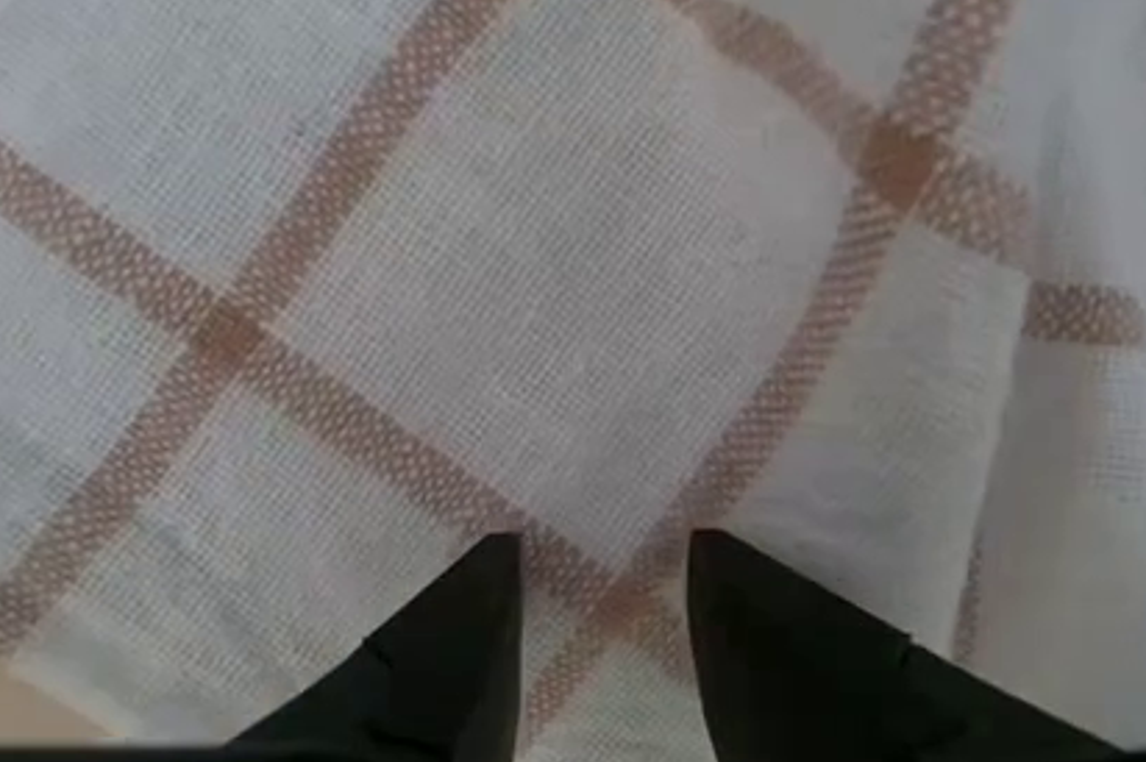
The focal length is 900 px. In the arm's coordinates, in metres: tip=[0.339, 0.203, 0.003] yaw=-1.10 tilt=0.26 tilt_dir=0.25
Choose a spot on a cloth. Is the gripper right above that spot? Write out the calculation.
Cloth: at (607, 596)
Where the gripper would land: (615, 577)
Offset right in the picture ~ -0.001 m
Offset up in the picture ~ -0.002 m
Picture right, in the arm's axes = (cos(yaw), sin(yaw)) = (cos(-1.10), sin(-1.10)) = (0.454, -0.891)
Picture up, in the arm's axes = (-sin(yaw), cos(yaw)) = (0.891, 0.454)
Move = offset right * picture right + offset up * picture up = -0.001 * (0.454, -0.891) + (-0.002) * (0.891, 0.454) = (-0.002, 0.000) m
Goal = tip + move = (0.339, 0.203) + (-0.002, 0.000) = (0.337, 0.203) m
Length of the move = sqrt((-0.002)**2 + 0.000**2) = 0.002 m
Lined up (within 0.02 m)? 0.002 < 0.02, so yes
